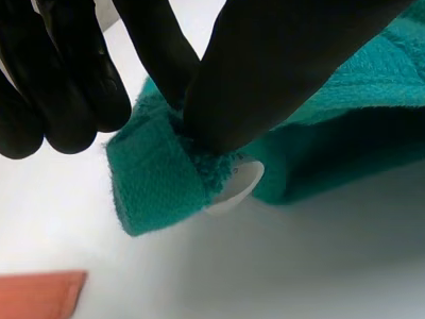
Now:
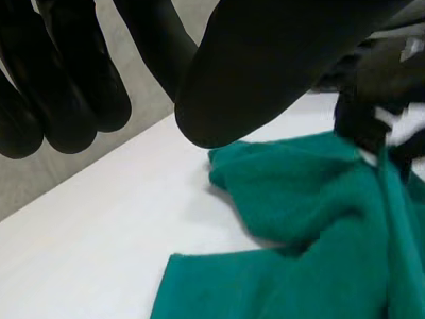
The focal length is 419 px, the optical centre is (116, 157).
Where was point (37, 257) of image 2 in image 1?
[21, 165]
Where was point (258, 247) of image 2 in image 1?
hidden
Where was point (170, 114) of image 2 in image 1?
hidden
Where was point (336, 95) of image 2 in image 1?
out of view
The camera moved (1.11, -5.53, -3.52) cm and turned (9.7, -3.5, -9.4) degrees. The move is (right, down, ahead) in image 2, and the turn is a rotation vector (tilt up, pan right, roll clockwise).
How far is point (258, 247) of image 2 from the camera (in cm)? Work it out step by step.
Match in image 1: hidden, so can't triangulate
Depth ≈ 43.7 cm
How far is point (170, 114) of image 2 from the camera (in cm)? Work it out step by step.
Match in image 1: hidden, so can't triangulate
Depth ≈ 91.9 cm
